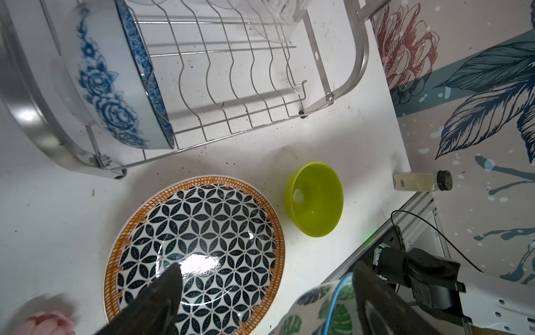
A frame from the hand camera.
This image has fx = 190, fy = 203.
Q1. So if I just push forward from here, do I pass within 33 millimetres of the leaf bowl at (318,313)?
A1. No

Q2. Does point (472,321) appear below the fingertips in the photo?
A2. Yes

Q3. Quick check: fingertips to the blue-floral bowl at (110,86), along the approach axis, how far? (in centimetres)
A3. 6.9 centimetres

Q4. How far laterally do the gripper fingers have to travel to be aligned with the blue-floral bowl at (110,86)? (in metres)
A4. 0.099 metres to the left

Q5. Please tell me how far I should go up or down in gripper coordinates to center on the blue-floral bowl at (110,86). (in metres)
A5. 0.074 metres up

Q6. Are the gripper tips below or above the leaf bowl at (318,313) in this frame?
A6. Above

